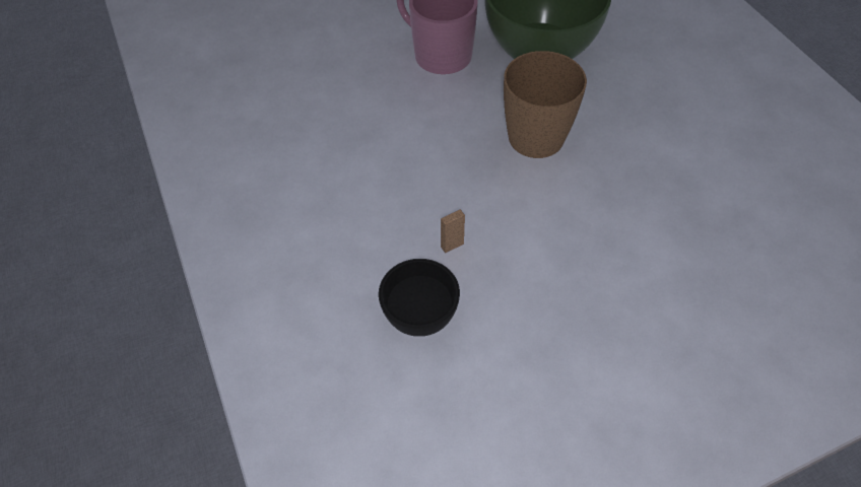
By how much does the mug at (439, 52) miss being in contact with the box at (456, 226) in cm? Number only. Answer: 25.8
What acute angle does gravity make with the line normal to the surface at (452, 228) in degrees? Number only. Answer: 90
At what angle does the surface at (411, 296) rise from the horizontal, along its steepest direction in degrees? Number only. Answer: 0
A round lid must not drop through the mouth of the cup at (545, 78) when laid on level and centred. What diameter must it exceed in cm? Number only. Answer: 8.6
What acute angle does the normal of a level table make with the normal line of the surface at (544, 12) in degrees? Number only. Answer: 54
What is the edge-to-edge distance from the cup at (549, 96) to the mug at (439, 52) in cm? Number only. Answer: 10.0
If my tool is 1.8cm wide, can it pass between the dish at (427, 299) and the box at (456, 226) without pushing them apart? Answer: yes
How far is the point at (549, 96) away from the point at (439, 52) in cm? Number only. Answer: 15.3
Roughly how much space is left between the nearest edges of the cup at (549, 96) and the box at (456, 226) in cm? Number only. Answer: 13.3
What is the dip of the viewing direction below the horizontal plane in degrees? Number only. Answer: 55
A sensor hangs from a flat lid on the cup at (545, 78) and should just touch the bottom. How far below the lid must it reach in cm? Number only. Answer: 8.9
